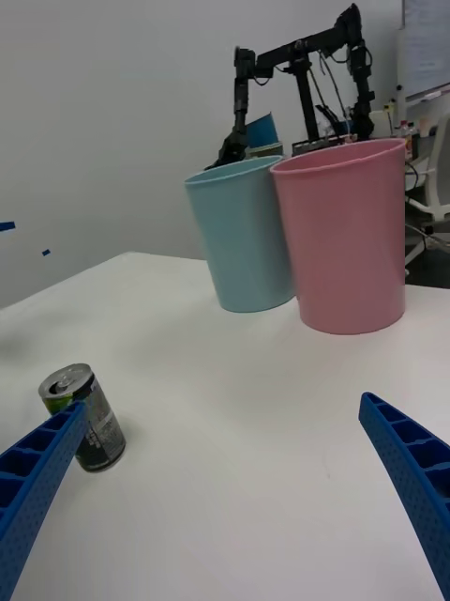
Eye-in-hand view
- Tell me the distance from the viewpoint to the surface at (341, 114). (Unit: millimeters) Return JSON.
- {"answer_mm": 2740}
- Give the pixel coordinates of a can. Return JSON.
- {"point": [101, 432]}
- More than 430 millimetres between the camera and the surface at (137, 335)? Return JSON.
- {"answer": true}
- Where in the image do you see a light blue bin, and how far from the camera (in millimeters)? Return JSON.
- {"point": [242, 243], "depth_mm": 558}
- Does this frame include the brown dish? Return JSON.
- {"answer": false}
